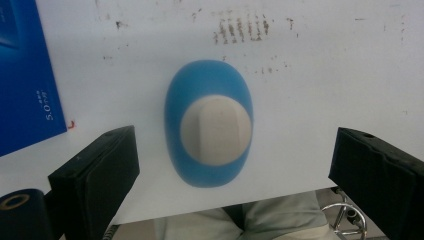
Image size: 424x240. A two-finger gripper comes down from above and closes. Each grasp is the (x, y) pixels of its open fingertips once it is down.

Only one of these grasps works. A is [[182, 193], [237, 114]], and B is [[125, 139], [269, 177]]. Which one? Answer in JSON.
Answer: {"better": "B", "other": "finger_hits_object"}

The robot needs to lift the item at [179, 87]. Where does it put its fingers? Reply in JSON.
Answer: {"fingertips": [[148, 145], [258, 128]]}

